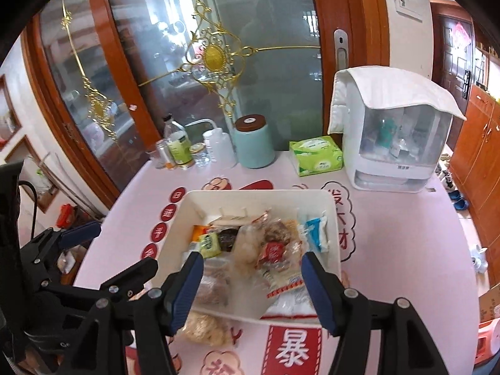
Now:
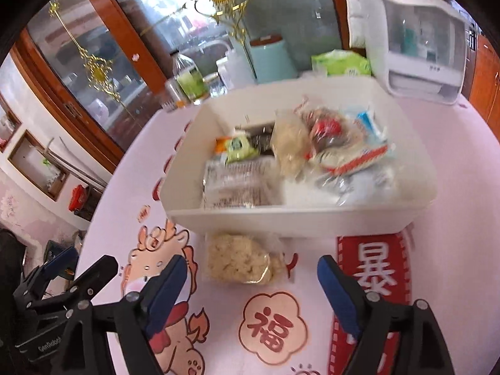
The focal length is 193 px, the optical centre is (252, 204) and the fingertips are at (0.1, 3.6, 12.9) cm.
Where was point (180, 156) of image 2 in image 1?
[165, 245]
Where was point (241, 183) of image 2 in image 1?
[206, 282]
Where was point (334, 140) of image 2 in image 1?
[274, 265]
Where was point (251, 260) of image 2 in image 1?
[210, 331]
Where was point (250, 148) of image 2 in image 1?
[217, 249]
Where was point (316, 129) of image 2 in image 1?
[262, 254]
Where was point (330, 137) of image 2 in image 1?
[271, 262]
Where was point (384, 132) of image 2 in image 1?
[328, 245]
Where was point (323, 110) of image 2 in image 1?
[278, 225]
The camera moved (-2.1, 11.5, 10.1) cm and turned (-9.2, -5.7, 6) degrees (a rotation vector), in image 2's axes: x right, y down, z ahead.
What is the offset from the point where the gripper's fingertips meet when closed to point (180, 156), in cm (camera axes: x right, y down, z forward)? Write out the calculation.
Match in image 1: (165, 245)
Lens distortion: too large to triangulate
Estimated depth ≈ 26.4 cm
Right of the camera ≈ -10.5 cm
Down from the camera ≈ -7.0 cm
Offset = (right, down, depth) − fingertips = (-10.5, -7.0, 26.4) − (0.1, 3.6, 12.9) = (-10.6, -10.6, 13.5) cm
Would closing now pinch that exact spot? no
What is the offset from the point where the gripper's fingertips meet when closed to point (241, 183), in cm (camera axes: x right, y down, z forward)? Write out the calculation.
Match in image 1: (206, 282)
Lens distortion: too large to triangulate
Estimated depth ≈ 23.1 cm
Right of the camera = (x − centre x) × depth / focal length = (241 − 252) × 23.1 / 193 = -1.3 cm
Down from the camera = (y − centre y) × depth / focal length = (183 − 204) × 23.1 / 193 = -2.5 cm
Offset = (right, down, depth) − fingertips = (-1.3, -2.5, 23.1) − (0.1, 3.6, 12.9) = (-1.4, -6.1, 10.2) cm
Would closing now pinch that exact spot? no
